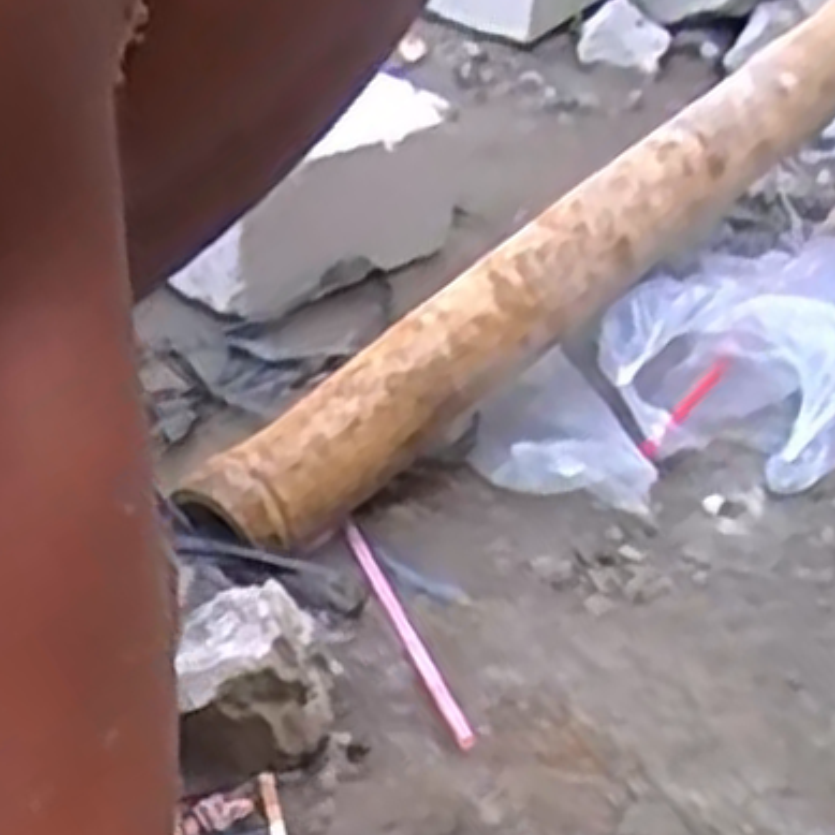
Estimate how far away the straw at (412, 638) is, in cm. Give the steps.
Opposite edges: (344, 527), (471, 749)
Real size: about 12.2 cm
Apparent size = sqrt((471 - 344)^2 + (749 - 527)^2) = 256 px
Focal length: about 1520 px
Distance = focal length * real size / apparent size = 1520 * 12.2 / 256 = 72.4 cm
